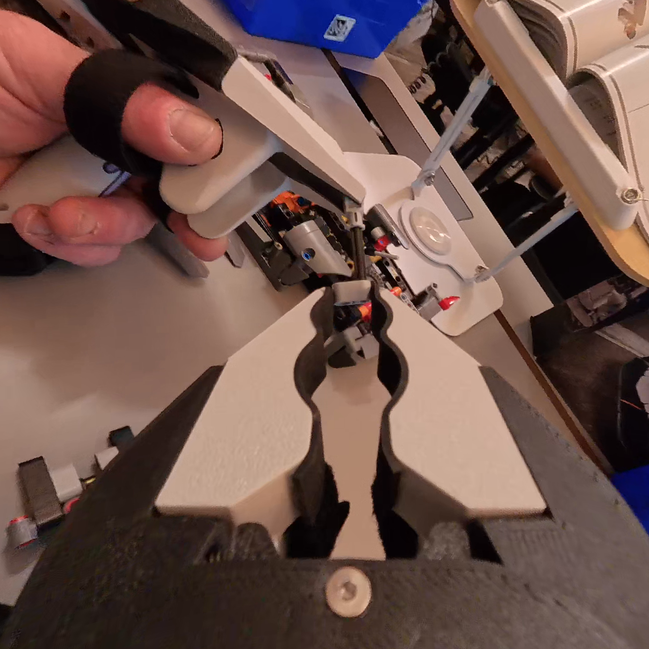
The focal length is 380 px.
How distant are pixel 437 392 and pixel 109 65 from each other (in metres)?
0.146

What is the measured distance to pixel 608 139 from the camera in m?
0.262

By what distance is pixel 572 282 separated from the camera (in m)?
0.945

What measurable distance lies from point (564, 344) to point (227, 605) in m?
0.465

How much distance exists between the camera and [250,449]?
7.4 cm

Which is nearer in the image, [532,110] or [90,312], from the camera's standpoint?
[90,312]

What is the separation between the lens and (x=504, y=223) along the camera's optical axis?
1225mm

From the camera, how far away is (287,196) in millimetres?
294

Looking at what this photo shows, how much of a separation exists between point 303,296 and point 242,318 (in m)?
0.055

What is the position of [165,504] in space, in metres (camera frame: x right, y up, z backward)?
(-0.026, -0.030, -0.065)

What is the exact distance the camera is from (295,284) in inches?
11.40

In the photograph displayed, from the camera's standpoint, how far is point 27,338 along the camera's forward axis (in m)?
0.187

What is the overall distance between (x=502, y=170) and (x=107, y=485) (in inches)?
84.31

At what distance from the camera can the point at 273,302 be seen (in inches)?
10.71

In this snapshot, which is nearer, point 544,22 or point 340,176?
point 340,176

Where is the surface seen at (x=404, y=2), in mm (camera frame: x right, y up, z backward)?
(108, 422, -499)
